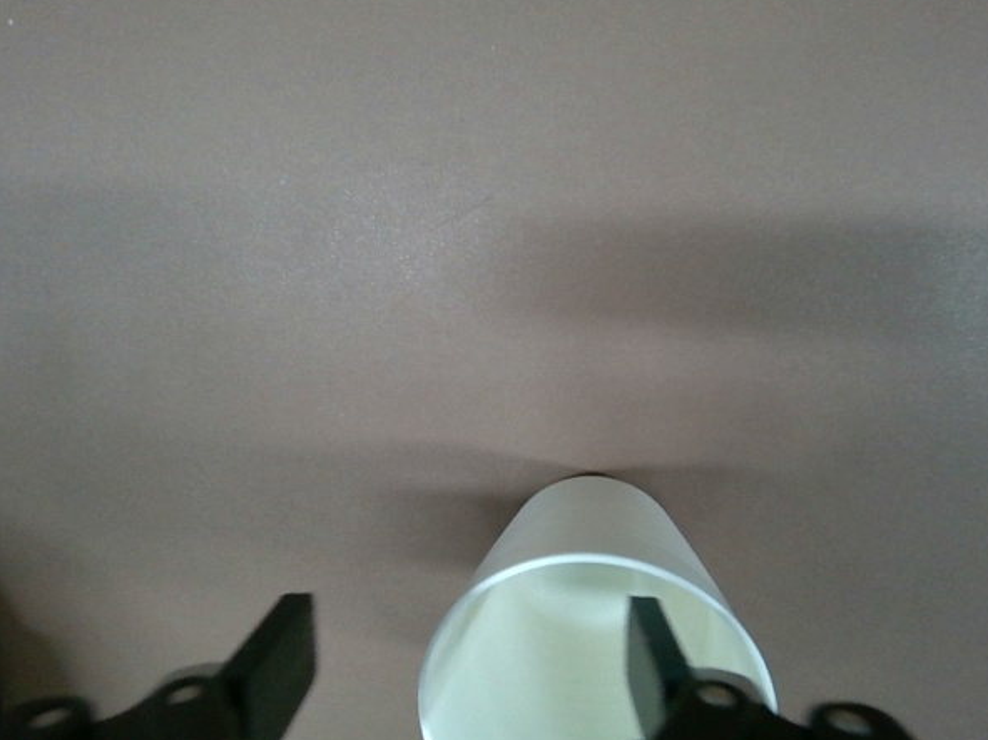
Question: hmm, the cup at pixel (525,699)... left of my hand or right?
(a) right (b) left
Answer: a

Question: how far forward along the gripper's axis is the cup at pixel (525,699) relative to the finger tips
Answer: 11 mm.

